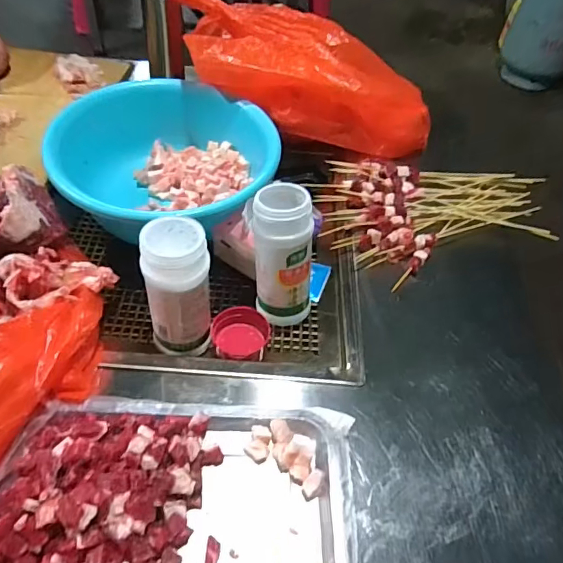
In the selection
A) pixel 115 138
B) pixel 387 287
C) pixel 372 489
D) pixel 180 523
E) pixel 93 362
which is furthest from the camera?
pixel 115 138

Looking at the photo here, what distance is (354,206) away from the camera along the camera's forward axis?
0.672m

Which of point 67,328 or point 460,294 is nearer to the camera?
point 67,328

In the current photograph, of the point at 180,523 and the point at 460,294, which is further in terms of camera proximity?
the point at 460,294

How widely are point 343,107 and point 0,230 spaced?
1.570 ft

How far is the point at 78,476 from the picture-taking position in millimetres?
374

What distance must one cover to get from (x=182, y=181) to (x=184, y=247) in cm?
27.8

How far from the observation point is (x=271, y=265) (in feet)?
1.623

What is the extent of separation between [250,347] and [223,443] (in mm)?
149

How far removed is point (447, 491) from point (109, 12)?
247.1cm

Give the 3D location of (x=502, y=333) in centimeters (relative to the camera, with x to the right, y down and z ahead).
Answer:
(26.3, 6.2, 56.1)

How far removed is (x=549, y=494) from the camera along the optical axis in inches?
17.51

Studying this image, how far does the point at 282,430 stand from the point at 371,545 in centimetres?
12.2

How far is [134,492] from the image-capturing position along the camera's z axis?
1.230ft

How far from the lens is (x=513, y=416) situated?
488mm

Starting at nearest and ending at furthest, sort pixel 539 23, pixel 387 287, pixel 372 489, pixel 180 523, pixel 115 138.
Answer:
pixel 180 523 < pixel 372 489 < pixel 387 287 < pixel 115 138 < pixel 539 23

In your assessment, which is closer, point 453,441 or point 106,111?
point 453,441

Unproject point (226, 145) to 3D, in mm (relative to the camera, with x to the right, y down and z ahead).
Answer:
(-83, -206, 710)

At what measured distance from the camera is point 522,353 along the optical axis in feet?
1.777

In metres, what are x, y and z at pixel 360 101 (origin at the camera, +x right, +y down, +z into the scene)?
(0.114, -0.261, 0.685)

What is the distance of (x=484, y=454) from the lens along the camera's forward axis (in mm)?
464

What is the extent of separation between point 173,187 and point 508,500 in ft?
1.819

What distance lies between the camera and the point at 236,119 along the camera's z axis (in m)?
0.698
